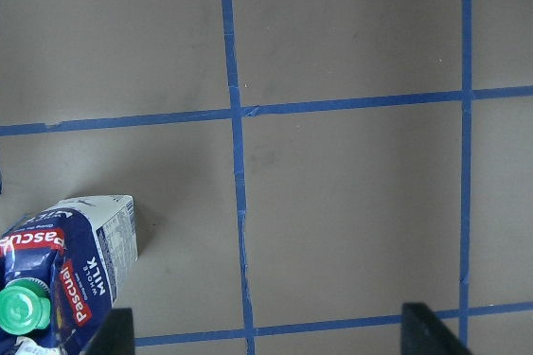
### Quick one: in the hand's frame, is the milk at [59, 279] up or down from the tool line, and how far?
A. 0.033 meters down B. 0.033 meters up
A. 0.033 meters down

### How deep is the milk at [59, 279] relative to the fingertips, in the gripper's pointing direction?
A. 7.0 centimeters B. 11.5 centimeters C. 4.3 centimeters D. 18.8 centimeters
B. 11.5 centimeters

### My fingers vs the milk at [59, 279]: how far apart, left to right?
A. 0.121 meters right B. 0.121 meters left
B. 0.121 meters left

